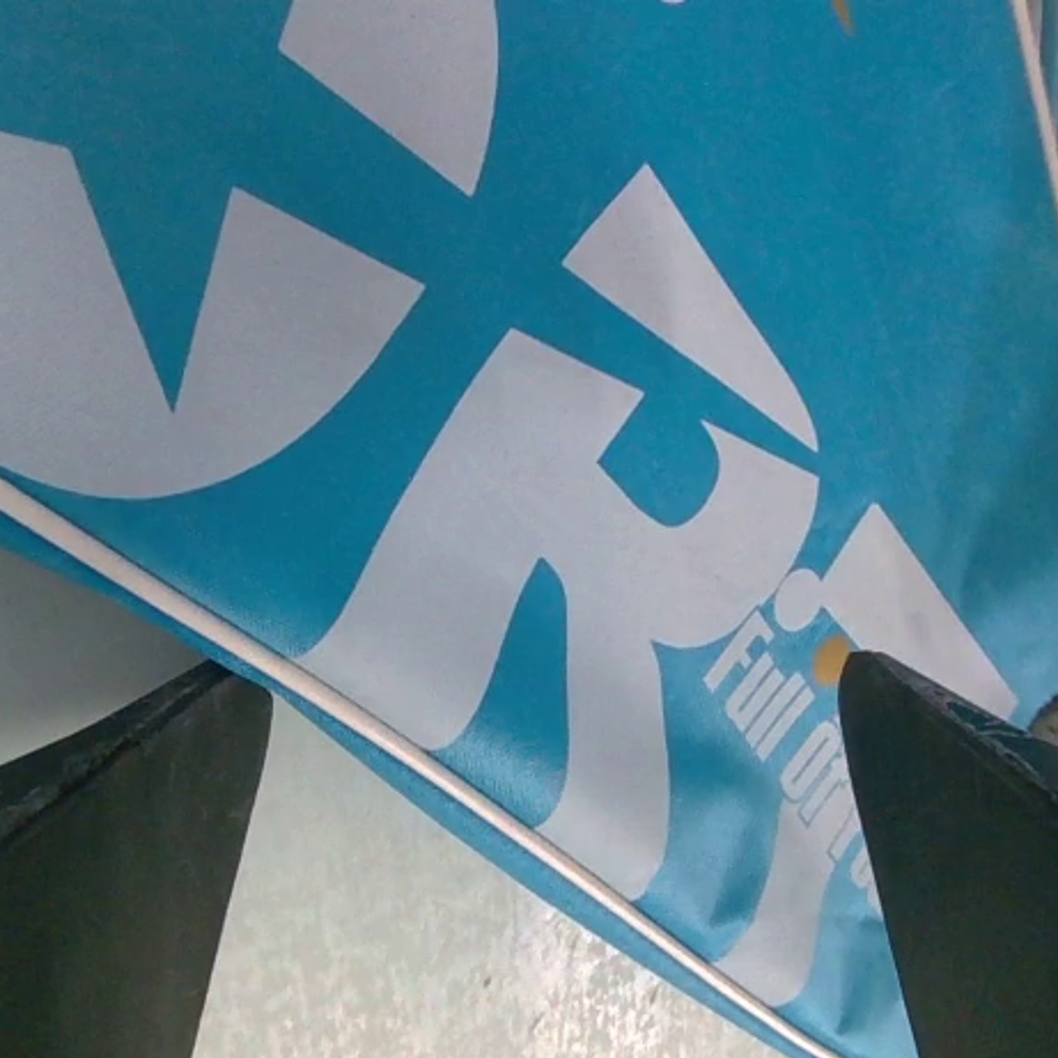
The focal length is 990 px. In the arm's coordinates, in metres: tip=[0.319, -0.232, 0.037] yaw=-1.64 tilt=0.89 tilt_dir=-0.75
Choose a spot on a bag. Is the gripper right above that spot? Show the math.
Bag: pixel (485, 338)
Where the gripper would land: (497, 648)
Offset right in the picture ~ 0.000 m
Offset up in the picture ~ 0.049 m
Picture right, in the arm's axes = (cos(yaw), sin(yaw)) = (cos(-1.64), sin(-1.64)) = (-0.069, -0.998)
Picture up, in the arm's axes = (-sin(yaw), cos(yaw)) = (0.998, -0.069)
Move = offset right * picture right + offset up * picture up = 0.000 * (-0.069, -0.998) + 0.049 * (0.998, -0.069) = (0.049, -0.003) m
New position = tip + move = (0.319, -0.232) + (0.049, -0.003) = (0.368, -0.235) m
Length of the move = sqrt(0.049**2 + (-0.003)**2) = 0.049 m
Lined up (within 0.02 m)? 0.049 >= 0.02, so no
